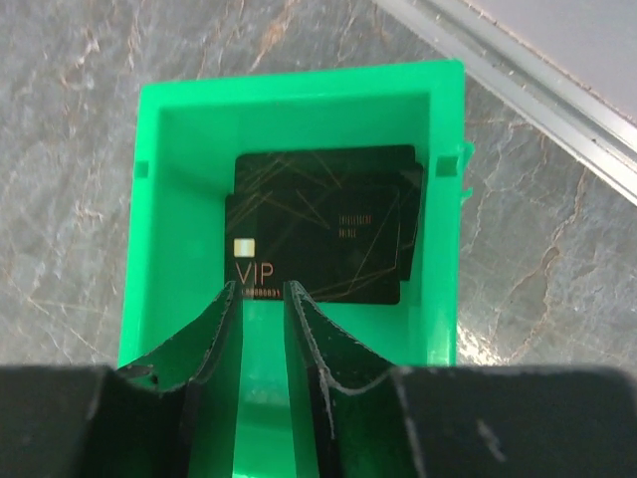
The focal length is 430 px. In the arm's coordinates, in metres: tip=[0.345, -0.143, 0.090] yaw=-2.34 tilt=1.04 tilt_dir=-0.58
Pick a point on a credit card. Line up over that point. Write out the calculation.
Credit card: at (311, 236)
Going straight down, the gripper lands at: (312, 291)
Offset right in the image ~ 0.004 m
Offset up in the image ~ 0.026 m
Image right, in the arm's axes = (cos(yaw), sin(yaw)) = (cos(-2.34), sin(-2.34)) = (-0.696, -0.718)
Image up, in the arm's axes = (-sin(yaw), cos(yaw)) = (0.718, -0.696)
Move = offset right * image right + offset up * image up = 0.004 * (-0.696, -0.718) + 0.026 * (0.718, -0.696) = (0.016, -0.021) m
Target = tip + move = (0.345, -0.143) + (0.016, -0.021) = (0.361, -0.164) m
Distance to move = sqrt(0.016**2 + (-0.021)**2) = 0.026 m
Lined up before the move (within 0.02 m)? 0.026 >= 0.02, so no
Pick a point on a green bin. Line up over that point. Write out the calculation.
Green bin: at (211, 119)
Going straight down, the gripper lands at: (312, 291)
Offset right in the image ~ -0.026 m
Offset up in the image ~ 0.070 m
Image right, in the arm's axes = (cos(yaw), sin(yaw)) = (cos(-2.34), sin(-2.34)) = (-0.696, -0.718)
Image up, in the arm's axes = (-sin(yaw), cos(yaw)) = (0.718, -0.696)
Move = offset right * image right + offset up * image up = -0.026 * (-0.696, -0.718) + 0.070 * (0.718, -0.696) = (0.068, -0.030) m
Target = tip + move = (0.345, -0.143) + (0.068, -0.030) = (0.413, -0.173) m
Distance to move = sqrt(0.068**2 + (-0.030)**2) = 0.074 m
Lined up before the move (within 0.02 m)? 0.074 >= 0.02, so no
